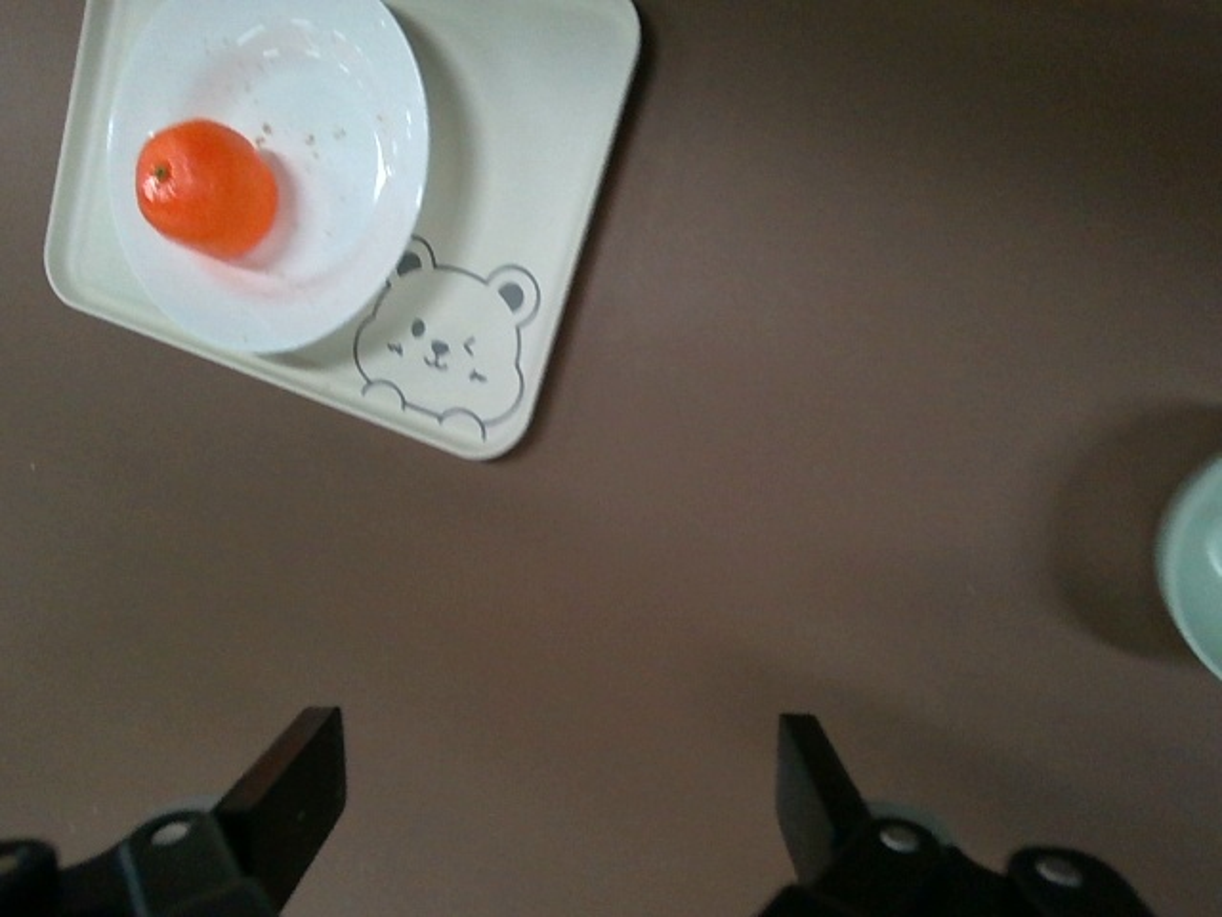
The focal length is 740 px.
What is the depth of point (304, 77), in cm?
44.8
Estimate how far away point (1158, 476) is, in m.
0.34
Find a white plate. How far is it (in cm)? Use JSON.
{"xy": [316, 77], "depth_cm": 44.6}
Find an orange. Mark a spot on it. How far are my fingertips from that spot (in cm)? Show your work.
Where the fingertips would meet: pixel (567, 731), depth ~ 16.4 cm
Orange: pixel (205, 186), depth ~ 41.2 cm
Ahead = object depth - fingertip depth = 41.2 - 16.4 = 24.8 cm
Right of the fingertips ~ -22.0 cm
Down from the fingertips ~ -21.5 cm
Straight-line distance = sqrt(ahead**2 + right**2 + down**2) = sqrt(24.8**2 + (-22.0)**2 + (-21.5)**2) = 39.5 cm
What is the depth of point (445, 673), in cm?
45.1
